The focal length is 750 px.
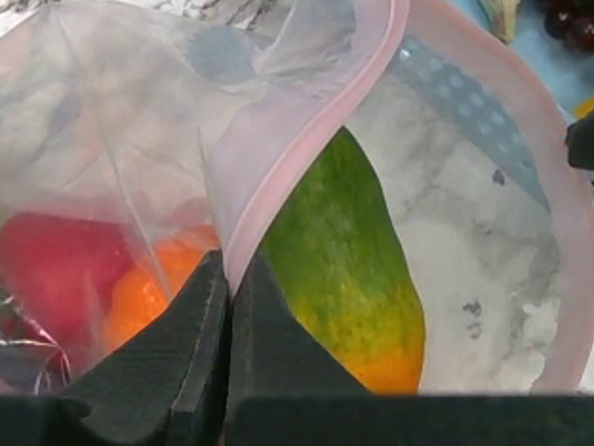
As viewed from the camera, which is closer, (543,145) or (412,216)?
(543,145)

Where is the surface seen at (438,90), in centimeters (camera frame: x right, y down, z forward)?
(8.2, -7.6, 42.9)

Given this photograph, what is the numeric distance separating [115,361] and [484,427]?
0.215ft

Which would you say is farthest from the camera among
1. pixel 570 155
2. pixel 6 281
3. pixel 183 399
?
pixel 6 281

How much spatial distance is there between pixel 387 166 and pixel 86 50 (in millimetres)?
178

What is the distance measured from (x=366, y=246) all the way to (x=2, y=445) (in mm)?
214

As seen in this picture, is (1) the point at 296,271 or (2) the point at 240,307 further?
(1) the point at 296,271

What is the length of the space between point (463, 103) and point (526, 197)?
66 mm

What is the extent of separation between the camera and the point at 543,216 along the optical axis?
1.436 feet

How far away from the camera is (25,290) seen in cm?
31.6

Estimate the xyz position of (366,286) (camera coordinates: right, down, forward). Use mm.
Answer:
(22, 20, 240)

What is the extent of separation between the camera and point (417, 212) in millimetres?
420

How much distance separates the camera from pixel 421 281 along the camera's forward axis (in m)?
0.411

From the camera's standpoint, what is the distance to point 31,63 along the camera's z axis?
0.387 metres

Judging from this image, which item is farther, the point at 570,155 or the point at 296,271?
the point at 296,271

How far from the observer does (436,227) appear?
0.421 metres

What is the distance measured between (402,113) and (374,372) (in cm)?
22.4

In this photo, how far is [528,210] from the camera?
1.431 ft

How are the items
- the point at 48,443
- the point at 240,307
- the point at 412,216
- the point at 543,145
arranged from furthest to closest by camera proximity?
1. the point at 412,216
2. the point at 543,145
3. the point at 240,307
4. the point at 48,443

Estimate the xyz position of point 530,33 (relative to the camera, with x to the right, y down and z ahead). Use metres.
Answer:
(0.144, -0.118, 0.460)

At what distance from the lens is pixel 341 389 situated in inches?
3.24

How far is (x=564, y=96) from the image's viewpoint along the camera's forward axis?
17.93 inches

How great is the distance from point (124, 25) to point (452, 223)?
21.3 cm
